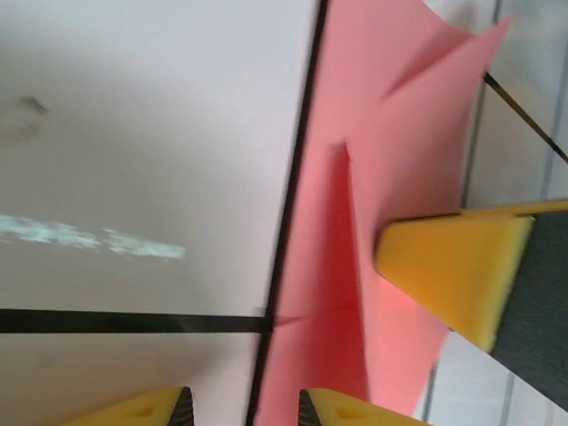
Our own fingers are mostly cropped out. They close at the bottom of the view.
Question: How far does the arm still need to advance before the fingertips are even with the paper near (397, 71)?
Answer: The paper near (397, 71): 0.076 m.

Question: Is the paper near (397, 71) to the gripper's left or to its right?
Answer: Easy: right.

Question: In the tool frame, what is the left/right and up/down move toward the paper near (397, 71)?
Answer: It's 0.045 m to the right and 0.057 m up in the gripper's frame.

